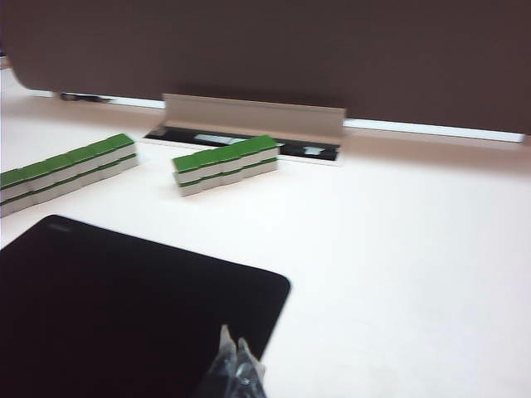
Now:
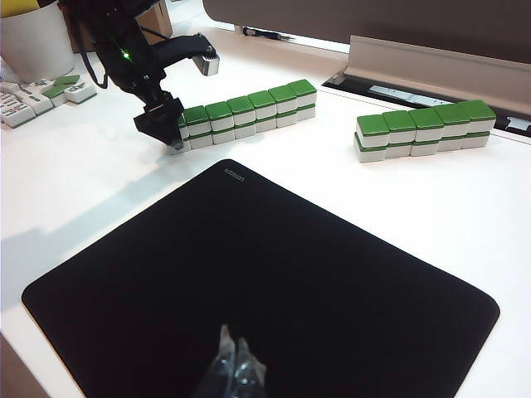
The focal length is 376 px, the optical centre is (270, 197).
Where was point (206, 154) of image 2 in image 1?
[27, 215]
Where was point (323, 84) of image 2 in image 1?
[144, 137]
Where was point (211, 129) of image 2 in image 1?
[30, 190]
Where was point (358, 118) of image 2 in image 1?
[173, 160]
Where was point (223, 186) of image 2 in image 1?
[48, 240]
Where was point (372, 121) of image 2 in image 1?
[184, 161]
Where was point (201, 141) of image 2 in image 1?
[20, 203]
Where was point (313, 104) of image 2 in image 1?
[134, 154]
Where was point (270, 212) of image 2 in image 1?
[99, 254]
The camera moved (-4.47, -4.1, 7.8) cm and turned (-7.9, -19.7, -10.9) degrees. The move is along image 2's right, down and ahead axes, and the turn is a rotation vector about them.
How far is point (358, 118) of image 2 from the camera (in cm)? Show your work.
Match in image 1: (173, 160)
Lens distortion: small
Corrected for the turn = (173, 160) rotated by (7.9, 19.7, 10.9) degrees = (317, 102)
Shift in x = 317 − 358 = -41 px
Pixels from centre = 317 − 270 = 47 px
Depth = (focal length × move right − pixels from centre × move ahead) ÷ shift = (376 × (-4.47) − 47 × 7.8) ÷ (-41) = (-1680.72 − 366.6) ÷ (-41) = -2047.32 ÷ (-41) = 49.9 cm
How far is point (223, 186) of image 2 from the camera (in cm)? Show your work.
Match in image 1: (48, 240)
Lens distortion: small
Corrected for the turn = (48, 240) rotated by (7.9, 19.7, 10.9) degrees = (198, 160)
Shift in y = 160 − 186 = -26 px
Pixels from centre = 160 − 197 = -37 px
Depth = (focal length × move down − pixels from centre × move ahead) ÷ shift = (376 × (-4.1) − (-37) × 7.8) ÷ (-26) = (-1541.6 − (-288.6)) ÷ (-26) = -1253 ÷ (-26) = 48.2 cm
